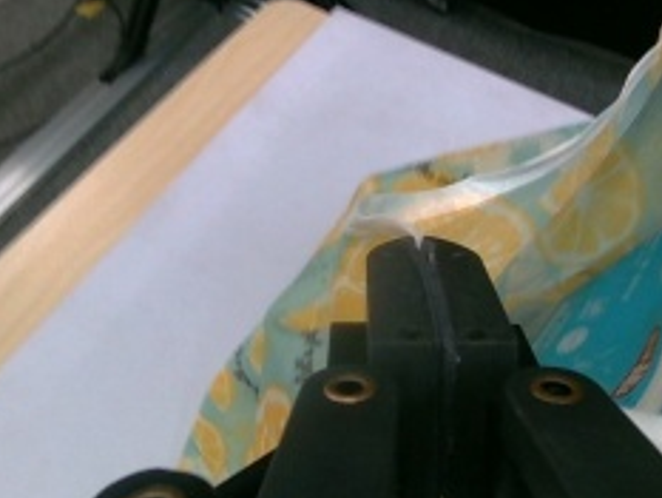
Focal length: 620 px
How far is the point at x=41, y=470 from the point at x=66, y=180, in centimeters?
96.2 centimeters

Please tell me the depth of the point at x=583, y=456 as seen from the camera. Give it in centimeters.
5.9 centimeters

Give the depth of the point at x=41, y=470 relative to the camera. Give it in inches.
13.7 inches

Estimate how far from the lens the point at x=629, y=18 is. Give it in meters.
1.177 meters

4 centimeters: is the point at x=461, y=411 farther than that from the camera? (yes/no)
yes

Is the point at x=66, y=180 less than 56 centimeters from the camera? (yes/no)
no

